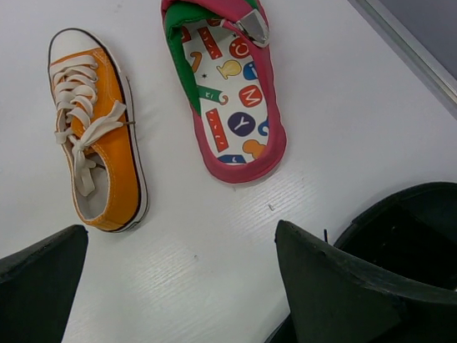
Suppose someone at the camera is told the orange sneaker is rightward of the flip-flop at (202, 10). Were they told the truth?
no

If the robot must leave behind whichever item appears nearer the top of the photo, which of the flip-flop or the orange sneaker does it take?
the orange sneaker

If a finger tracing straight across the picture must touch the flip-flop before the orange sneaker, does it start from the left or right?
right

